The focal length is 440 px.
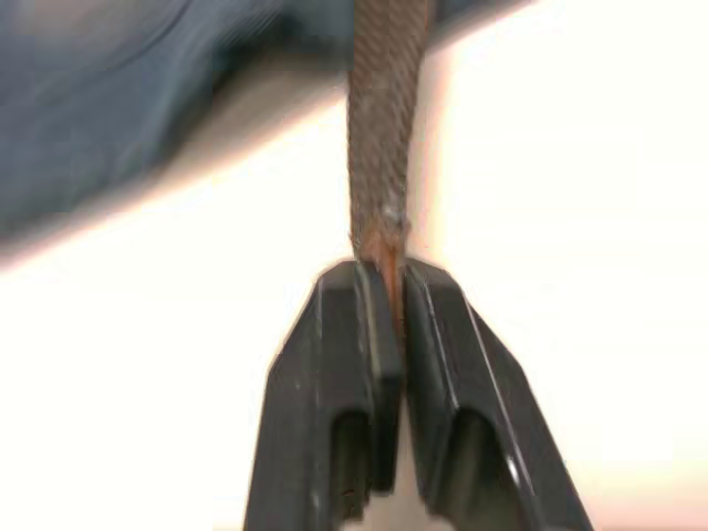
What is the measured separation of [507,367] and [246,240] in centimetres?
8.8

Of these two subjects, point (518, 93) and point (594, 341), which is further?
point (518, 93)

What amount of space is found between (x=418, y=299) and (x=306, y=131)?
8.1 centimetres

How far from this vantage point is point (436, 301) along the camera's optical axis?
0.070m

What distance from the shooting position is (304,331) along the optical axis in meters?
0.067

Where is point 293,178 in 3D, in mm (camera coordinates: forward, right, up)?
(131, -18, 26)

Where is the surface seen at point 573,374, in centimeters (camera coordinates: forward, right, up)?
(9.0, 4.6, -2.3)

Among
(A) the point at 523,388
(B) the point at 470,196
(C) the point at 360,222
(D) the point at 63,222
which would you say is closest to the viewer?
(A) the point at 523,388

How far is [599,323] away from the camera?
0.092m

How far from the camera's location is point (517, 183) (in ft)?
0.368

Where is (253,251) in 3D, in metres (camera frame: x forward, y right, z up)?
(0.127, -0.029, 0.004)

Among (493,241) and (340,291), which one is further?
(493,241)

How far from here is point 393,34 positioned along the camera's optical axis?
4.14 inches

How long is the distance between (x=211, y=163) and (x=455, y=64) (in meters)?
0.083

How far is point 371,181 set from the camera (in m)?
0.093

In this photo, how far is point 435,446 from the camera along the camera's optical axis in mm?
62

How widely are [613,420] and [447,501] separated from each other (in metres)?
0.042

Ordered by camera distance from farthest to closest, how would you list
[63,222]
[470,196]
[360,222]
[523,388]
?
[63,222] → [470,196] → [360,222] → [523,388]

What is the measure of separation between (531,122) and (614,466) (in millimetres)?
86

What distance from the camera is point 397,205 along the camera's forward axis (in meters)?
0.090

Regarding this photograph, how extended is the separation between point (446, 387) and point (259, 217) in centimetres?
8.7

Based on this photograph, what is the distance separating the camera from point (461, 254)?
109 mm

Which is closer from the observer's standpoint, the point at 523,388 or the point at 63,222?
the point at 523,388
